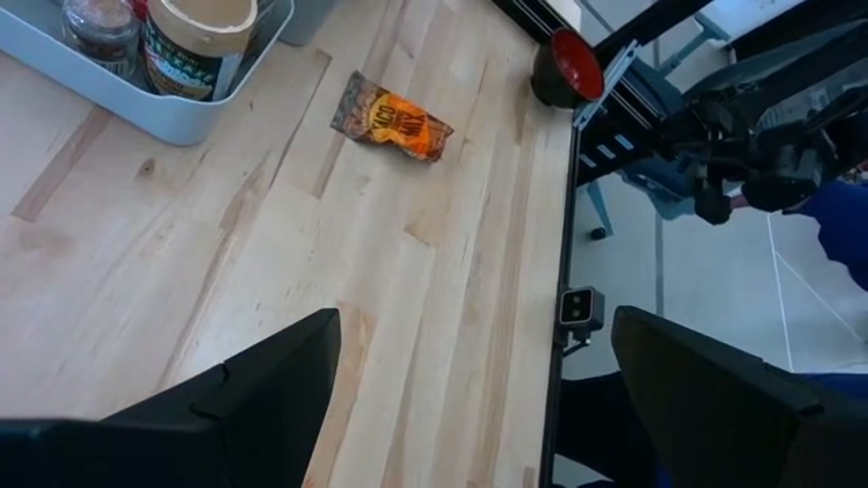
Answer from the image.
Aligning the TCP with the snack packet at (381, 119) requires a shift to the left.
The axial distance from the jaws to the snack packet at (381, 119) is 15.0 inches.
